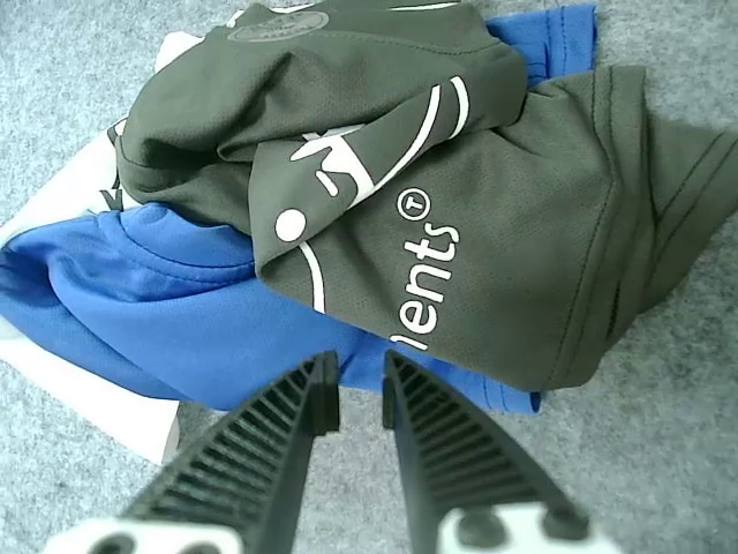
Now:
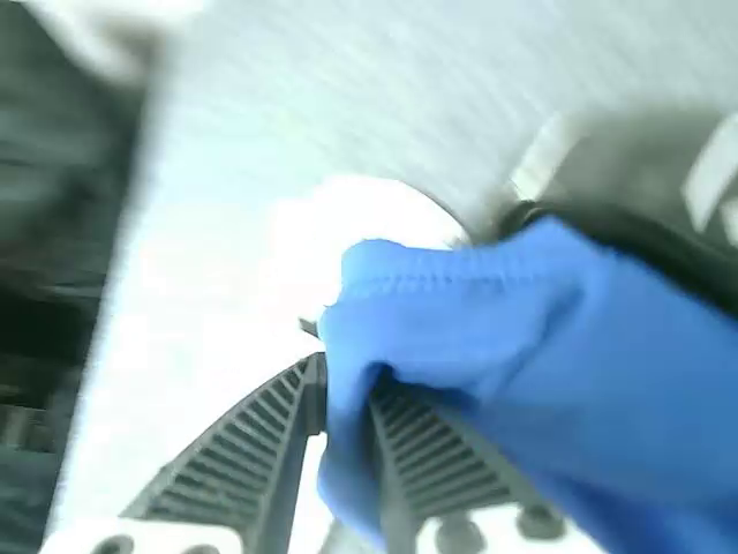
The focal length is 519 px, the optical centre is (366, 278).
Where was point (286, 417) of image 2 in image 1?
on the gripper
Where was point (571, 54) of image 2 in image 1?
out of view
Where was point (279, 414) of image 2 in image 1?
on the gripper
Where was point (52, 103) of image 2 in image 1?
out of view
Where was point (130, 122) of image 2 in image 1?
out of view
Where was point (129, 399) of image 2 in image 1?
out of view
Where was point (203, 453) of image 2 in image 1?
on the gripper
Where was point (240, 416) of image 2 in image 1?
on the gripper
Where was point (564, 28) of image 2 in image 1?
out of view
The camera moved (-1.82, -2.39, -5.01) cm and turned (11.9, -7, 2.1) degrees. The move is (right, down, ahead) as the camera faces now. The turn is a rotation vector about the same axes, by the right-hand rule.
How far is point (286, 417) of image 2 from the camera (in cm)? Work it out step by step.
Match in image 1: it moves with the camera, so can't triangulate
Depth ≈ 10.7 cm
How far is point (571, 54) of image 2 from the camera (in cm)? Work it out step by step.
Match in image 1: out of view, so can't triangulate
Depth ≈ 32.9 cm
